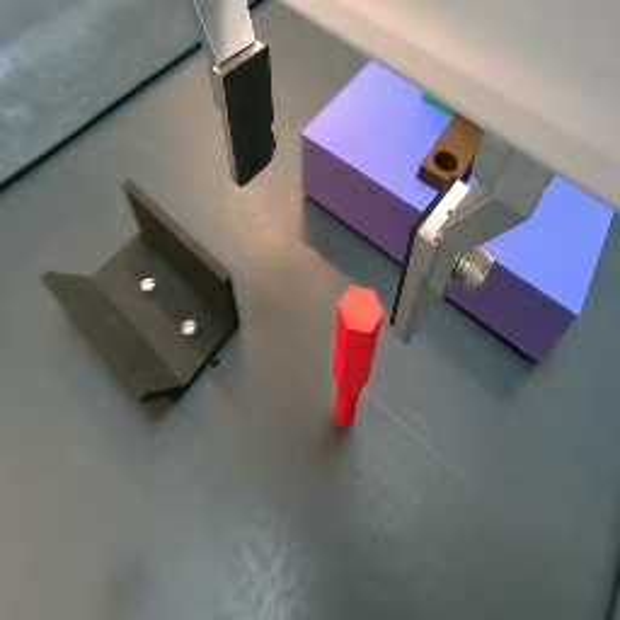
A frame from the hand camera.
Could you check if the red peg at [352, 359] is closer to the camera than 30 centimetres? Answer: Yep.
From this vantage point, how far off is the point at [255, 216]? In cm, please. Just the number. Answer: 35.4
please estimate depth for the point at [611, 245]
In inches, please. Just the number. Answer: 13.3
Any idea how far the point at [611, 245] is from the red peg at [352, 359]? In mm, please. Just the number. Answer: 294
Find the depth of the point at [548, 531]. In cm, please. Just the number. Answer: 23.7
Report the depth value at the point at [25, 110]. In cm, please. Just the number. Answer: 38.0
